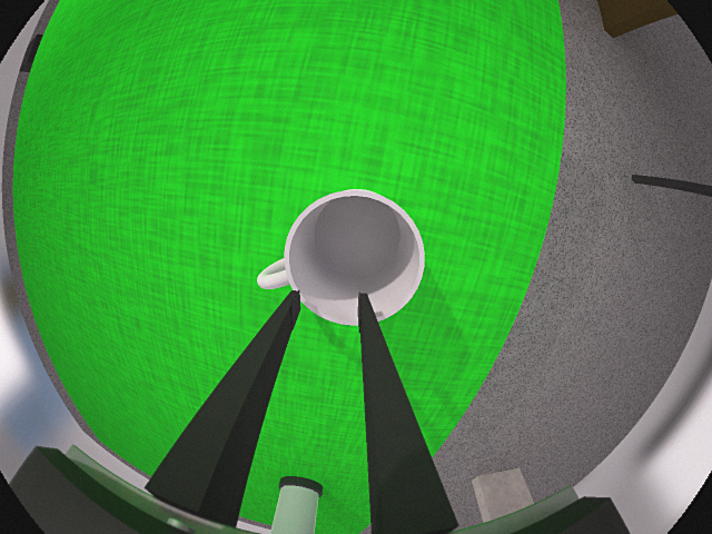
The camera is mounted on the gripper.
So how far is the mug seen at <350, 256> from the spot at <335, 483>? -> roughly 45.6 centimeters
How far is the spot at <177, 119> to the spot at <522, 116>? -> roughly 34.7 centimeters
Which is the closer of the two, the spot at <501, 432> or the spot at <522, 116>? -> the spot at <522, 116>
